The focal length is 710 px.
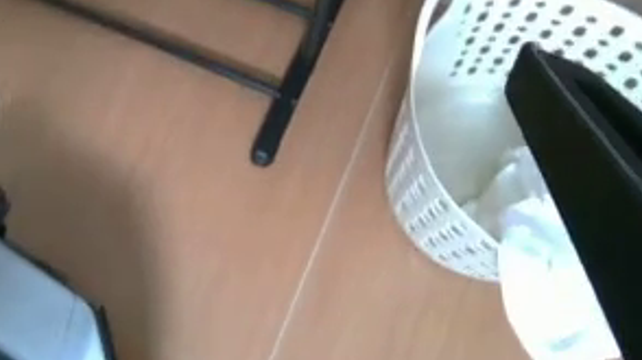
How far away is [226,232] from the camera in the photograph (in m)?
1.214

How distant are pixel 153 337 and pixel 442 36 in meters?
0.650

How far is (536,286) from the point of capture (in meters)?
0.921

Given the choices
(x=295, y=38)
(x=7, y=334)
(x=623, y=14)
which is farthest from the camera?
(x=295, y=38)

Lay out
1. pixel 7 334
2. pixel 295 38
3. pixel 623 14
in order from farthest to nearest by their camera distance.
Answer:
pixel 295 38
pixel 623 14
pixel 7 334

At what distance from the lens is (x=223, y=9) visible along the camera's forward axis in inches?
52.34

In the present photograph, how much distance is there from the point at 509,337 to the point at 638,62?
0.483 m

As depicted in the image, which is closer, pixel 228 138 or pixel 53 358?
pixel 53 358

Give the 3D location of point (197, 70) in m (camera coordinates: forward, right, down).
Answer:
(1.288, -0.232, -0.203)

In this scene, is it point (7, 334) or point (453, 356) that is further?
point (453, 356)

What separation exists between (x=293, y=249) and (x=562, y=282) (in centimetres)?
46.2

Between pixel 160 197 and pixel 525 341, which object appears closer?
pixel 525 341

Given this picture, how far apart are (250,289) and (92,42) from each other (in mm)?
540

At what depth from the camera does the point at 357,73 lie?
134.5cm

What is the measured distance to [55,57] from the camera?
1.242 meters

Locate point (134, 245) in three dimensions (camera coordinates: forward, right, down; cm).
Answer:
(117.3, -31.7, 11.2)

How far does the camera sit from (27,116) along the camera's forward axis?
1199 millimetres

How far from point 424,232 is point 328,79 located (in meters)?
0.354

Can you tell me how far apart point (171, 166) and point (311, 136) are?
259 mm

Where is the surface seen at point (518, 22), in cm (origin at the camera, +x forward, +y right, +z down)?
(112.9, 29.9, -24.4)

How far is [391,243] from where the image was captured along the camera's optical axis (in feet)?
4.155

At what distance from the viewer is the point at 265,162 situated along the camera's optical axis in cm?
124.4

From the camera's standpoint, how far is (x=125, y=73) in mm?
1260
